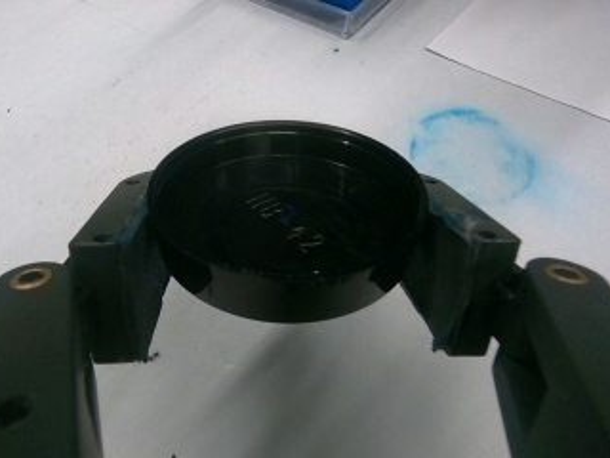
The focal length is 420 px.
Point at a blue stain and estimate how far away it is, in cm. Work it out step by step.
Pixel: (466, 149)
Endpoints: (420, 124), (530, 185)
Apparent span = √((530 - 420)² + (185 - 124)²) = 126 px
Physical span ≈ 4.7 cm
Depth = focal length · physical span / apparent span = 420 · 4.7 / 126 = 15.7 cm
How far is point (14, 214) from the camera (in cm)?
17.3
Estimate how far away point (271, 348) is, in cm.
13.3
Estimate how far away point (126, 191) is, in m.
0.095
